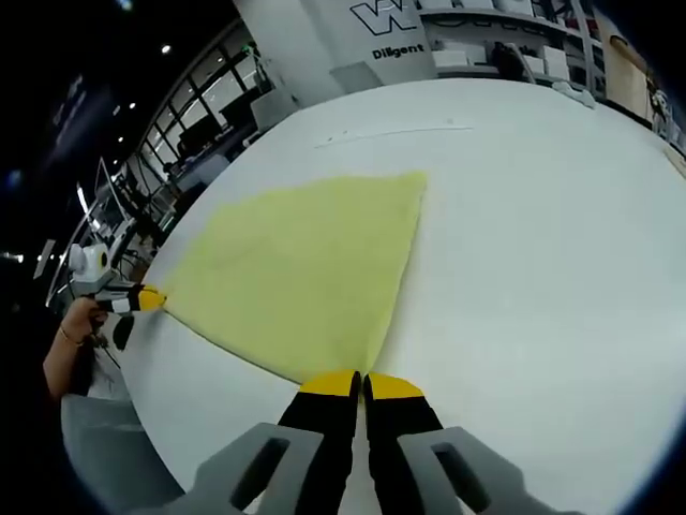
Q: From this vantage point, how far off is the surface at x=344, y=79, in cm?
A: 133 cm
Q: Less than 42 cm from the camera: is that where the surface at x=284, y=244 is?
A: yes
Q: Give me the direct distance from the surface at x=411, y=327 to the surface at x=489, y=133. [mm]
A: 308 mm
